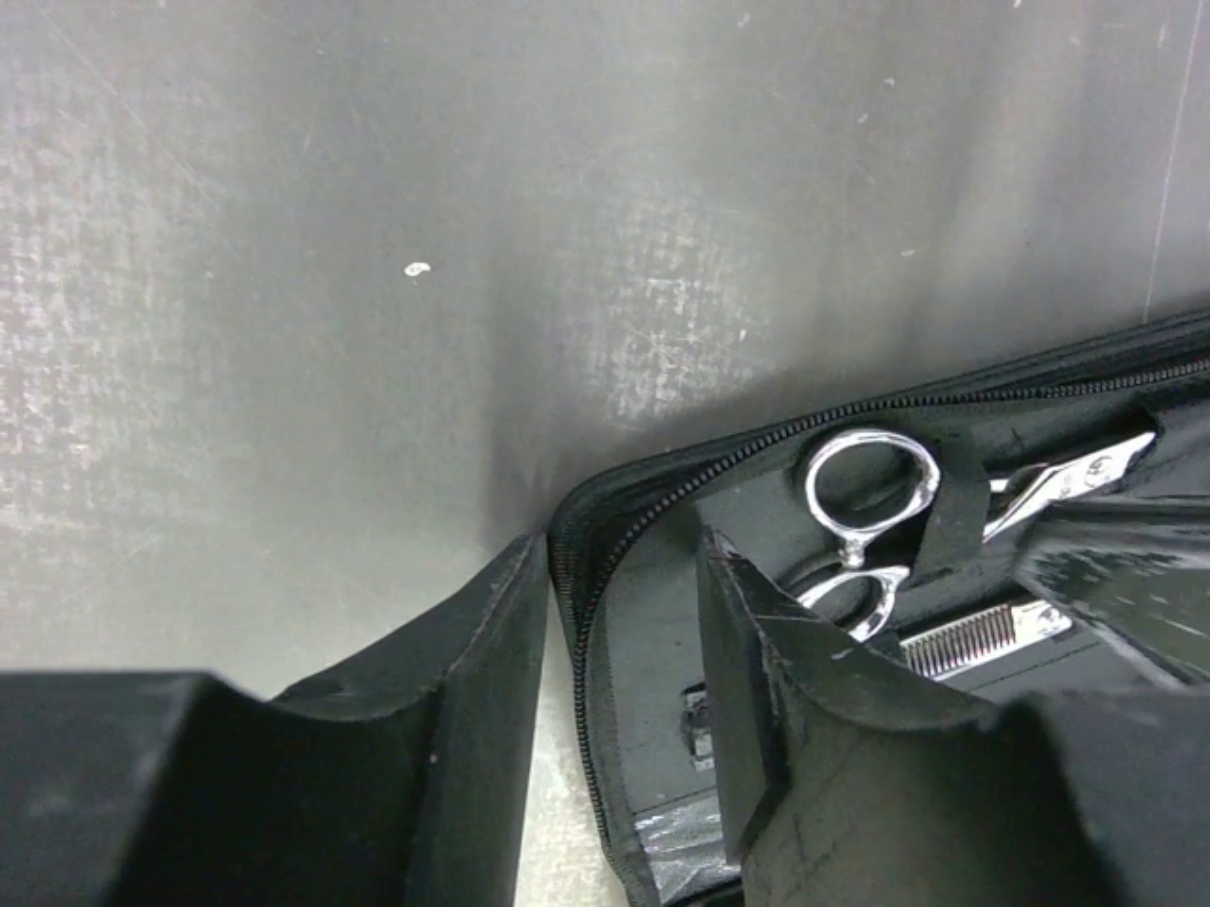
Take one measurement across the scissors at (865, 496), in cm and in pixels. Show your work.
Physical size: about 3.7 cm
Endpoints: (835, 588), (888, 430)
Size in pixels = sqrt((888 - 835)^2 + (588 - 430)^2) = 167 px
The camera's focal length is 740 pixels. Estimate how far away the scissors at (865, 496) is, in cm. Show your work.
Distance from the camera = focal length * physical size / size in pixels = 740 * 3.7 / 167 = 16.4 cm
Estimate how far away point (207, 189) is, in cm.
11.4
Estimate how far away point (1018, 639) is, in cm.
18.1
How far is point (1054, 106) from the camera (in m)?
0.148
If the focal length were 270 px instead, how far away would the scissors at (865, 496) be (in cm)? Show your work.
Distance from the camera = focal length * physical size / size in pixels = 270 * 3.7 / 167 = 6.0 cm
